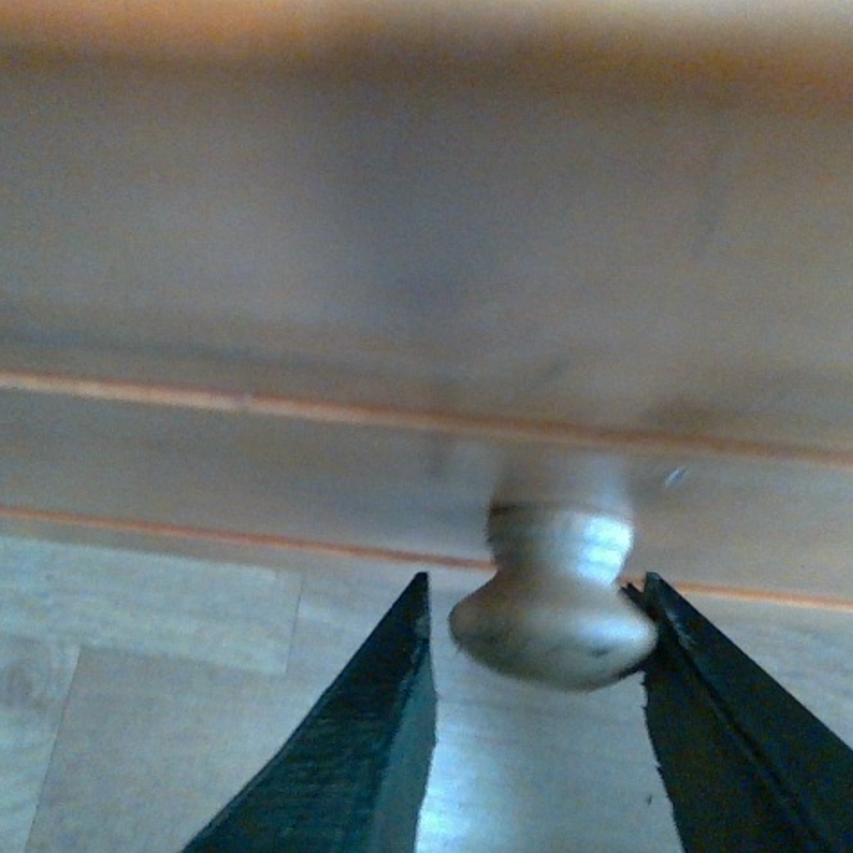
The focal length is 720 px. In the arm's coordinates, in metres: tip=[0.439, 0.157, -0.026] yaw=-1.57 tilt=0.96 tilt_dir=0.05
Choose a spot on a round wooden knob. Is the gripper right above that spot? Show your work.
Round wooden knob: at (555, 610)
Going straight down, the gripper lands at: (518, 590)
Gap right in the picture ~ 0.004 m
Gap up in the picture ~ -0.007 m
Picture right, in the arm's axes = (cos(yaw), sin(yaw)) = (cos(-1.57), sin(-1.57)) = (0.001, -1.000)
Picture up, in the arm's axes = (-sin(yaw), cos(yaw)) = (1.000, 0.001)
Move = gap right * picture right + gap up * picture up = 0.004 * (0.001, -1.000) + (-0.007) * (1.000, 0.001) = (-0.007, -0.004) m
Target = tip + move = (0.439, 0.157) + (-0.007, -0.004) = (0.432, 0.153) m
Length of the move = sqrt((-0.007)**2 + (-0.004)**2) = 0.008 m
Lined up (within 0.02 m)? 0.008 < 0.02, so yes
